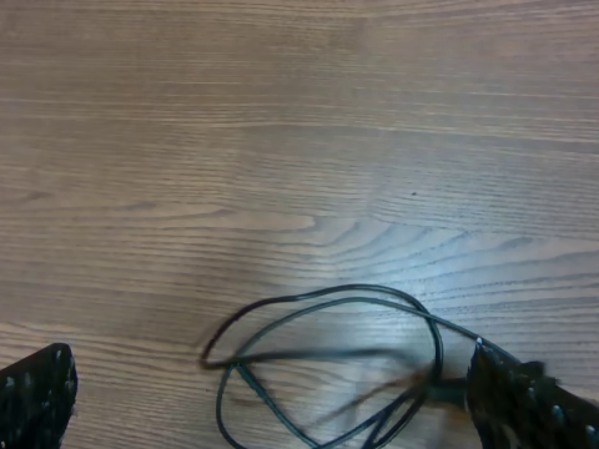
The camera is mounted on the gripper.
Measure pixel (x=295, y=53) to pixel (x=436, y=282), straight line.
(1) 83.7 centimetres
(2) 25.6 centimetres
(3) 46.3 centimetres
2
How far away from the viewer does pixel (x=125, y=24) sit?
(1) 19.2 centimetres
(2) 41.4 centimetres
(3) 89.5 centimetres
2
I want to know how far pixel (x=84, y=382) is from the camera.
(1) 33.5 centimetres
(2) 21.1 centimetres
(3) 84.5 centimetres
(4) 53.2 centimetres
1
Kindly provide the distance between pixel (x=132, y=222) and pixel (x=84, y=382).
(1) 14.4 centimetres
(2) 20.2 centimetres
1
What is the Euclidean distance between pixel (x=185, y=387) and pixel (x=125, y=24)?
(1) 12.1 centimetres
(2) 21.1 centimetres
(3) 6.9 centimetres
(4) 36.7 centimetres
4
